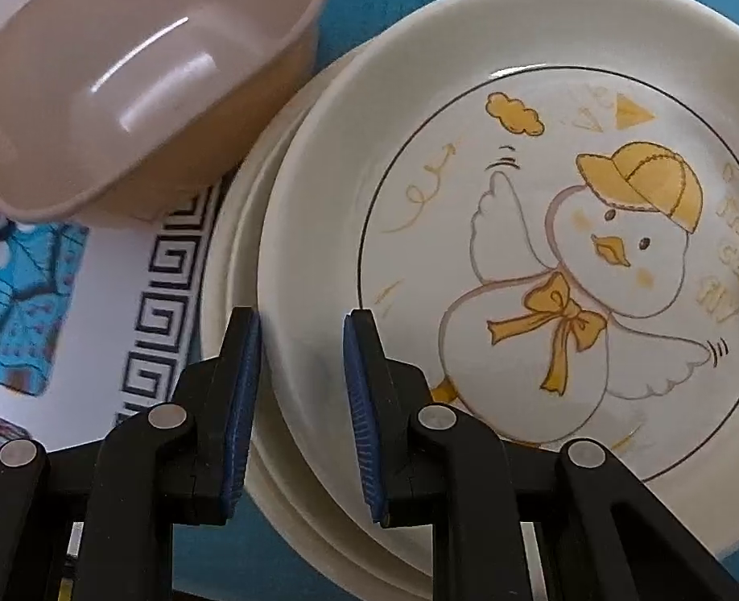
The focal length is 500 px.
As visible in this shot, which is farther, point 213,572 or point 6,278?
point 6,278

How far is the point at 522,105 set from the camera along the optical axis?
152 millimetres

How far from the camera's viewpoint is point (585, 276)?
0.469 feet

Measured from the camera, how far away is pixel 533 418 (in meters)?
0.14

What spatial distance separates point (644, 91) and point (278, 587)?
0.21 meters

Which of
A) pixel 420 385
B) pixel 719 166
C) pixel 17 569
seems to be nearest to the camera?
pixel 17 569

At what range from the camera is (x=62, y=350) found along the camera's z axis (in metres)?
0.19

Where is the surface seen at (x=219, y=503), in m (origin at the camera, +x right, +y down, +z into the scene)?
(-0.022, 0.032, 0.070)

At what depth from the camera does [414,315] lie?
144mm

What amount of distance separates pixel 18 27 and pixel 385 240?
0.20m

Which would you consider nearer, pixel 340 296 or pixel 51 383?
pixel 340 296

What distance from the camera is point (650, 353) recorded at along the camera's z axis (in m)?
0.13

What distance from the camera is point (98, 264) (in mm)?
193

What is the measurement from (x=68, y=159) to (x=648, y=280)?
0.24 m

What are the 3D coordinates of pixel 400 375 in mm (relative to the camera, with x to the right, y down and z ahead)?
(6, 15, 96)

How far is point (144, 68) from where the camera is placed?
20.8 cm

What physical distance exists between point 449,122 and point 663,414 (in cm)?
11.5

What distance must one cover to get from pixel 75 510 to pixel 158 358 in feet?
0.39

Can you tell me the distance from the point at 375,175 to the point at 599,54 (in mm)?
91

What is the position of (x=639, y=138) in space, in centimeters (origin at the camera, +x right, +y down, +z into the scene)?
(9.4, -4.9, 14.4)

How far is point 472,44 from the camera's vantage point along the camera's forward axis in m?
0.14

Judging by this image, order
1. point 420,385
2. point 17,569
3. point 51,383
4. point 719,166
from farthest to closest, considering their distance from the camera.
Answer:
point 51,383
point 719,166
point 420,385
point 17,569

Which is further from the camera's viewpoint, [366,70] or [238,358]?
[366,70]
